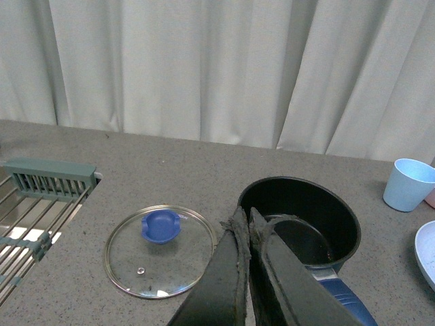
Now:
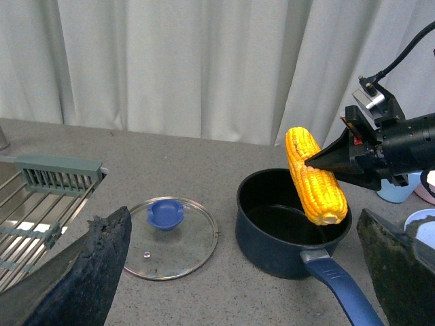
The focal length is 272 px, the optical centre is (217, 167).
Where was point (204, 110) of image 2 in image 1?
[203, 111]
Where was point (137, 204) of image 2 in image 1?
[131, 214]
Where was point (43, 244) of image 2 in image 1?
[31, 256]
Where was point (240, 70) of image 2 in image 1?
[241, 70]
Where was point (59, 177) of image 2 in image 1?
[51, 182]
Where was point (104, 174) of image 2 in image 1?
[98, 180]
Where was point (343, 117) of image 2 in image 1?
moved
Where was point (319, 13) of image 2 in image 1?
[325, 11]
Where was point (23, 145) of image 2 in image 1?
[14, 147]
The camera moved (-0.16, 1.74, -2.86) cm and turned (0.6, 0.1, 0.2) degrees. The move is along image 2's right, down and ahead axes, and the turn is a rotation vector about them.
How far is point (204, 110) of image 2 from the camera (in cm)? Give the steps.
Same point in image 1: (203, 111)
Lens distortion: small
With the camera's turn undone = (203, 111) rotated by (-0.6, -0.1, -0.2) degrees = (202, 114)
Disparity in y = 114 − 110 = 4 px, too small to triangulate
Depth ≈ 70.7 cm
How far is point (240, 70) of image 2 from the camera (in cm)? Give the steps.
Same point in image 1: (241, 70)
Lens distortion: small
With the camera's turn undone = (241, 70) rotated by (-0.6, -0.1, -0.2) degrees = (240, 73)
Disparity in y = 73 − 70 = 3 px, too small to triangulate
Depth ≈ 63.0 cm
